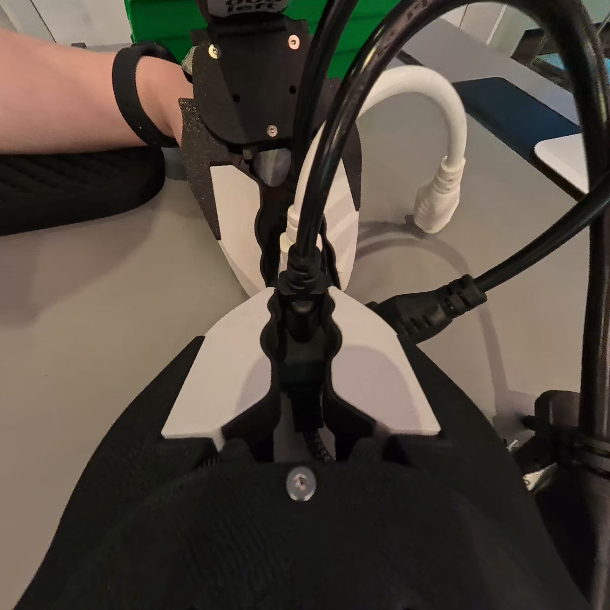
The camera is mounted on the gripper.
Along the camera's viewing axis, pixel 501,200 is 24.8 cm out.
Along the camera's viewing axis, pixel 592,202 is 9.0 cm out.
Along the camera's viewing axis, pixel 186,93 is 17.5 cm out.
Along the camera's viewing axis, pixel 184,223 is 22.2 cm out.
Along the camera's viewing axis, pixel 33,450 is 13.7 cm out.
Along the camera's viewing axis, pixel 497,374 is 16.4 cm out.
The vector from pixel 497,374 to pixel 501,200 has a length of 18.1 cm.
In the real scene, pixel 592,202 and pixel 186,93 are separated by 22.8 cm, point to point.
